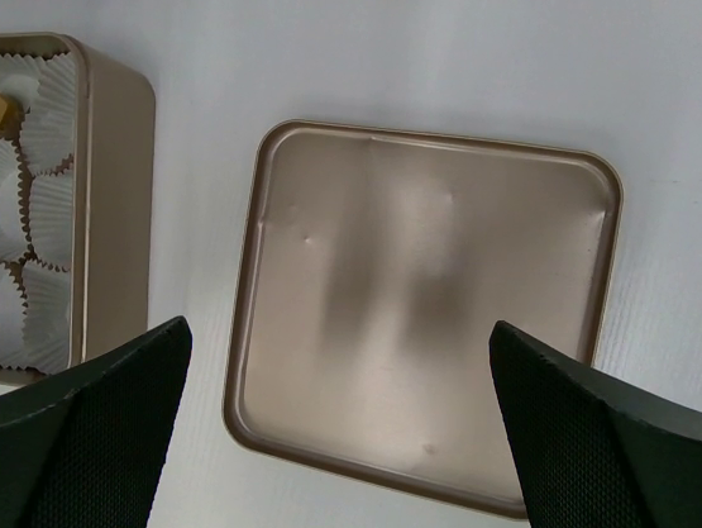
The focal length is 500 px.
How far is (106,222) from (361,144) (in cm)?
14.0

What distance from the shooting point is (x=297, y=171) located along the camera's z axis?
0.27 m

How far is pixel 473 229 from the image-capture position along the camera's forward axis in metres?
0.25

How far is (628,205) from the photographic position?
23.9 centimetres

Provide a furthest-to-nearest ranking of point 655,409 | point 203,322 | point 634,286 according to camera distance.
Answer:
1. point 203,322
2. point 634,286
3. point 655,409

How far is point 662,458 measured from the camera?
0.07 meters

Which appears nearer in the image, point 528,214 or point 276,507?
point 528,214

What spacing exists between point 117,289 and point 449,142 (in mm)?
196

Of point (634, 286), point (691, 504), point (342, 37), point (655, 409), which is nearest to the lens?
point (691, 504)

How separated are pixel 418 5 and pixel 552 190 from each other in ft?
0.39

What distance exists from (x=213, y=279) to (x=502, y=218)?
165mm

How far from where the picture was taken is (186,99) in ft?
0.95

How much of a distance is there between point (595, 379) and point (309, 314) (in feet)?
0.62

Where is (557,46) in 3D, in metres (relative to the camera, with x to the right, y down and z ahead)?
(0.102, -0.107, 0.245)

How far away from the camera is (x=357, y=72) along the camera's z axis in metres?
0.27

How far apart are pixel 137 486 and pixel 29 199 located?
0.23m

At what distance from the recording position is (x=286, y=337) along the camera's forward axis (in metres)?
0.28

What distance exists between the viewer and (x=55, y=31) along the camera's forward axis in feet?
1.01

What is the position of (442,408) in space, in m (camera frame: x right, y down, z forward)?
(0.048, 0.076, 0.260)

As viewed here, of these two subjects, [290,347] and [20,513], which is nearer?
[20,513]

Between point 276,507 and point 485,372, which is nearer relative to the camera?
point 485,372

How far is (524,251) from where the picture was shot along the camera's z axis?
0.25 meters

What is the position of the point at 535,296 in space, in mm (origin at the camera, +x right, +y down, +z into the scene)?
(93, 17, 248)
